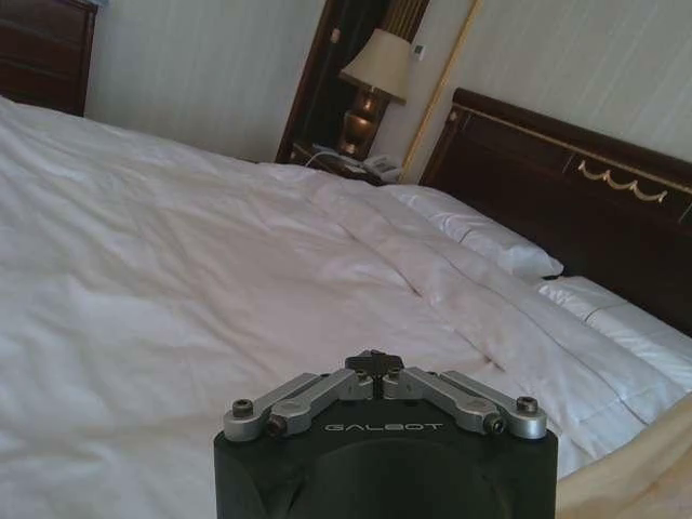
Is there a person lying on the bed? No, nobody is.
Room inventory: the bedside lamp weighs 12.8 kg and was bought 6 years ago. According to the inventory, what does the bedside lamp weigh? 12.8 kg
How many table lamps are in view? One
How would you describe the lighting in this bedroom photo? The lighting is dim and soft, with no harsh glare.
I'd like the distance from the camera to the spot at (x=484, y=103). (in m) 2.14 m
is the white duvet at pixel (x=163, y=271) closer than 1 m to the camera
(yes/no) yes
